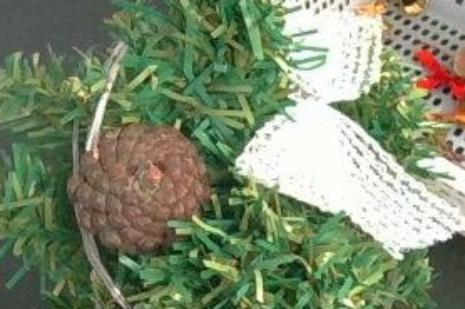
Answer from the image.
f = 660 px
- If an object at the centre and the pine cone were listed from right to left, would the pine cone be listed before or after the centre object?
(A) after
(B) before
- (A)
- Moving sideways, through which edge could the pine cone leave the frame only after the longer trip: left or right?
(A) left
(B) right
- (B)
